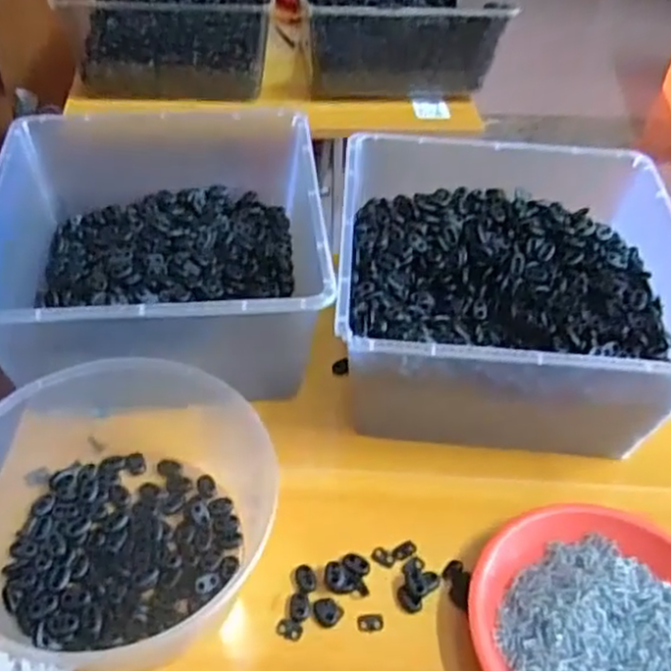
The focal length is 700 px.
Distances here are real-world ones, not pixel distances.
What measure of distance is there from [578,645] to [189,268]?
0.47 m

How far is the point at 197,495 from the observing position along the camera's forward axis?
56.5 centimetres

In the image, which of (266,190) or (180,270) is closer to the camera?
(180,270)

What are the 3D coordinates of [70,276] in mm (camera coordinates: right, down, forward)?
(-271, -61, 705)

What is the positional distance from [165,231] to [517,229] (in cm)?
35.6

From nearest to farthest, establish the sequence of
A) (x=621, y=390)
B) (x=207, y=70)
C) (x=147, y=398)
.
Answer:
1. (x=621, y=390)
2. (x=147, y=398)
3. (x=207, y=70)

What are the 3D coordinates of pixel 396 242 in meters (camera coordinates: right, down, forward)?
(0.058, -0.089, 0.677)

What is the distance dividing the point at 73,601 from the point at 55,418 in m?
0.18

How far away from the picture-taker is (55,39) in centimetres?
161.2

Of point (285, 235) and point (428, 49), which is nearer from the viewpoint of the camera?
point (285, 235)

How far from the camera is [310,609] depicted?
0.52m

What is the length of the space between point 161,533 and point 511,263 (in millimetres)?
405

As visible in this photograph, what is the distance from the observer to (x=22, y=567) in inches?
20.16

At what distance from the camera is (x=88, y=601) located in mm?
496

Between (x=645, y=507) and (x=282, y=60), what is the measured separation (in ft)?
2.92

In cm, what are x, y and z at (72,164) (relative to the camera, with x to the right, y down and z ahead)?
(-28.4, -18.4, 74.6)

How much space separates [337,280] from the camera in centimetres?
56.1

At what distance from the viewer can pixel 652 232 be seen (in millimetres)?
678

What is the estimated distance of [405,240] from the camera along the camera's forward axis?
68.0 cm

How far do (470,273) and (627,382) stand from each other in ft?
0.64

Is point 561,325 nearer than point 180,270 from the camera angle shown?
Yes

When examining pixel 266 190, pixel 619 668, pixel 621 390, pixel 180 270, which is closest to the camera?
pixel 619 668

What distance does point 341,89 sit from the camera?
3.582 feet
